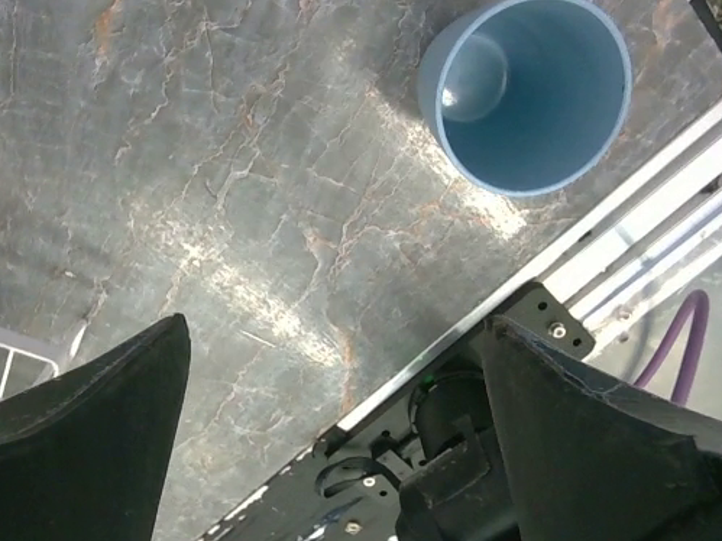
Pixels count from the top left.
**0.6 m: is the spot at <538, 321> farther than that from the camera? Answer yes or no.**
No.

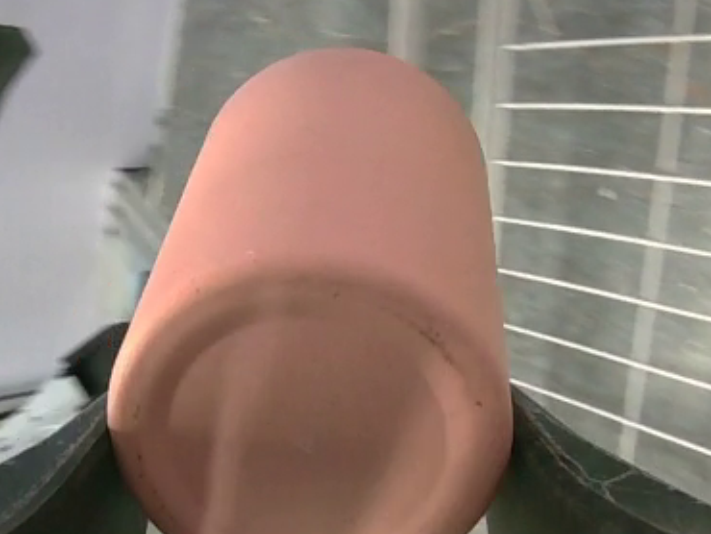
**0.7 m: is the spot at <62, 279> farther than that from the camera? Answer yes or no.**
Yes.

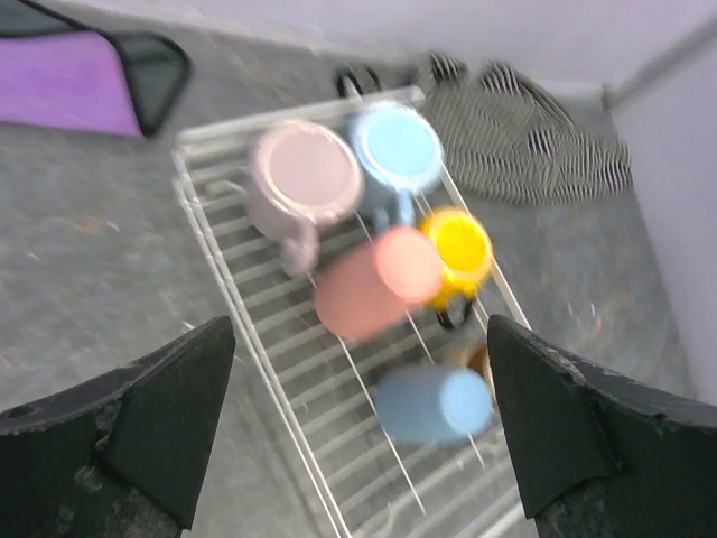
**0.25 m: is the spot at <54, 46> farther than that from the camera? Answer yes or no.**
Yes.

